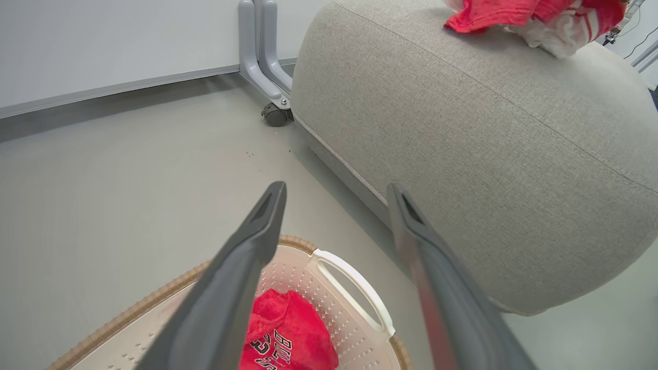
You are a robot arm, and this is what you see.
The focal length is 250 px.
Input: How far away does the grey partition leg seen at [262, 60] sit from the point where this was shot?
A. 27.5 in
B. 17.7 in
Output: A
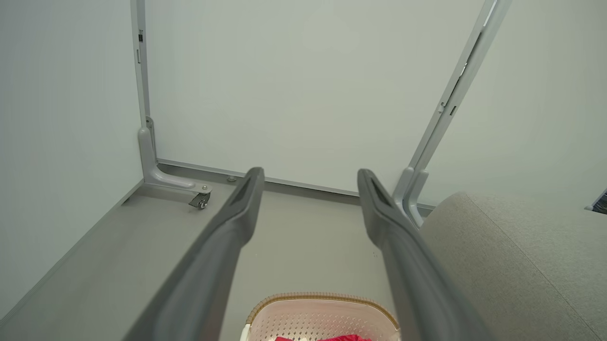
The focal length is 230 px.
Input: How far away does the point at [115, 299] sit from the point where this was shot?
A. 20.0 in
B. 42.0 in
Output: A
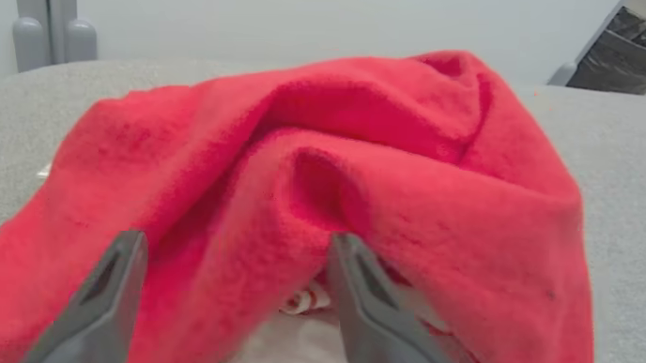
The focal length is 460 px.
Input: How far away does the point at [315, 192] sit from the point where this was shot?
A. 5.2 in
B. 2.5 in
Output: A
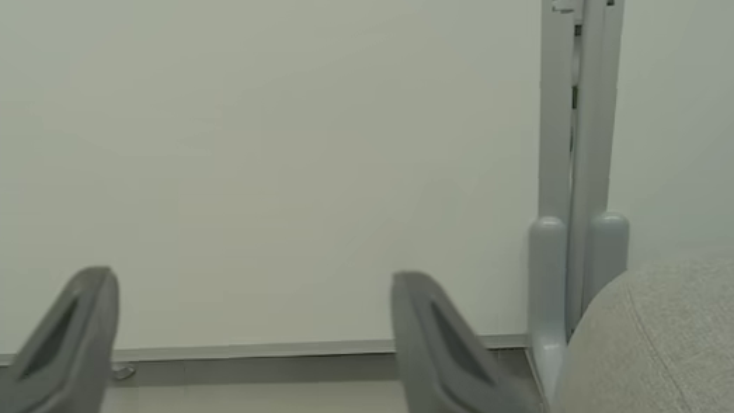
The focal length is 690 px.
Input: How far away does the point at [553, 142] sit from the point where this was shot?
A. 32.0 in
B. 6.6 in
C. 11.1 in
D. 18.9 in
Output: A
